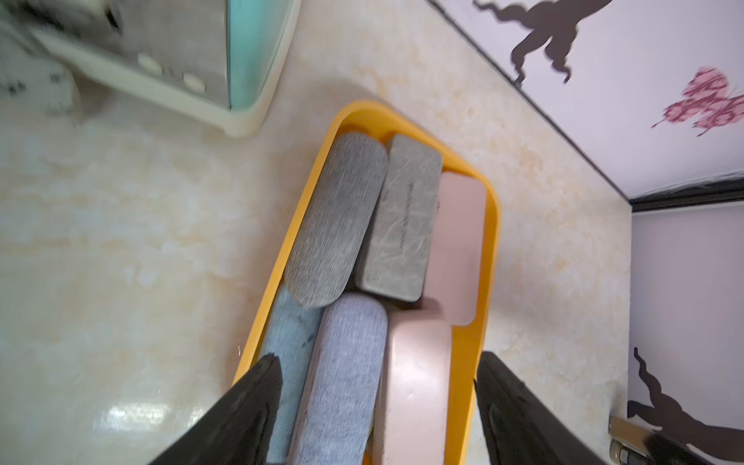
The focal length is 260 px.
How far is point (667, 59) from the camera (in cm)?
45.2
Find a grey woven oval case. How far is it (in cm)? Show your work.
Position in the image: (334, 225)
Edge pixels: (304, 306), (367, 136)
Size in pixels = √((367 - 304)² + (306 - 136)²) = 181 px
Physical size ≈ 15.7 cm
Depth = focal length × physical size / size in pixels = 260 × 15.7 / 181 = 22.6 cm
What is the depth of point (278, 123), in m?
0.28
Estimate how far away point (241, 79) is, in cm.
19.4
